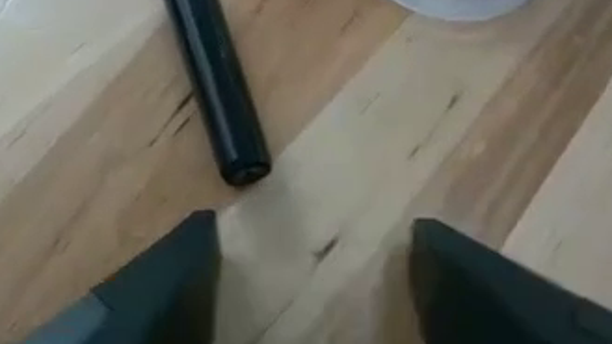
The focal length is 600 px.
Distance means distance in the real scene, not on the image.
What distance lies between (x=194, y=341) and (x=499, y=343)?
0.04 meters

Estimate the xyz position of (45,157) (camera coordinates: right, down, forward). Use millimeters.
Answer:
(-48, -3, 109)

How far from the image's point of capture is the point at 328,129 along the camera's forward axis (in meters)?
0.12

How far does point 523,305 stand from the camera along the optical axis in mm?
75

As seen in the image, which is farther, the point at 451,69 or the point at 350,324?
the point at 451,69

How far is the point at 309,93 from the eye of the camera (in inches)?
4.79

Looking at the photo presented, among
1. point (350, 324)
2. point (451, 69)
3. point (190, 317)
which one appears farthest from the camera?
point (451, 69)

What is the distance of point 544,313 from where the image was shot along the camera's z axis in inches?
2.91

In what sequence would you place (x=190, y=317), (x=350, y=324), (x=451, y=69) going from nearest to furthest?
(x=190, y=317)
(x=350, y=324)
(x=451, y=69)

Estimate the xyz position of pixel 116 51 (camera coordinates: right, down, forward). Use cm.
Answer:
(-3.9, -2.5, 12.0)

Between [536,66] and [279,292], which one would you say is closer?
[279,292]

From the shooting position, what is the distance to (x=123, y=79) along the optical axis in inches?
4.63

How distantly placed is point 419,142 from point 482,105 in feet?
0.06

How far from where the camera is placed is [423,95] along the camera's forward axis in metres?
0.12

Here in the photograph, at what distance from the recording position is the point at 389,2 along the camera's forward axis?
0.437ft

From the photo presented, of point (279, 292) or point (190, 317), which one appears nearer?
point (190, 317)

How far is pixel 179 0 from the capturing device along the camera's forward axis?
0.398 feet

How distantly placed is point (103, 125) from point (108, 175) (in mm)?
11

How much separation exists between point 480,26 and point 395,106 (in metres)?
0.03

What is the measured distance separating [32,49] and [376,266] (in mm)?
80

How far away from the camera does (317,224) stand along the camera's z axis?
0.11m

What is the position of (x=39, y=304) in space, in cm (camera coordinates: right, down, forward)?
(-4.5, 2.2, 9.9)
